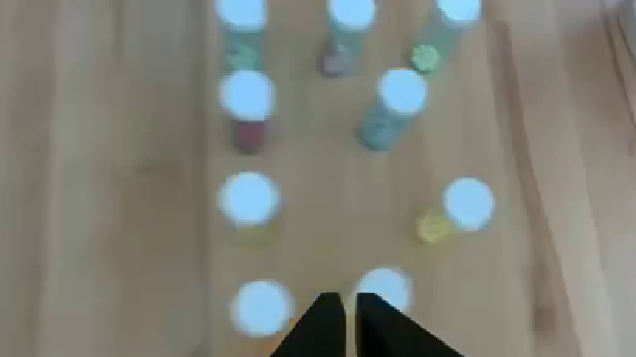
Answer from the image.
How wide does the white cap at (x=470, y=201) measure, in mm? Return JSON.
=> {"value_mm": 26}
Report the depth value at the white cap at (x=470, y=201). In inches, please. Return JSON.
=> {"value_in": 10.2}
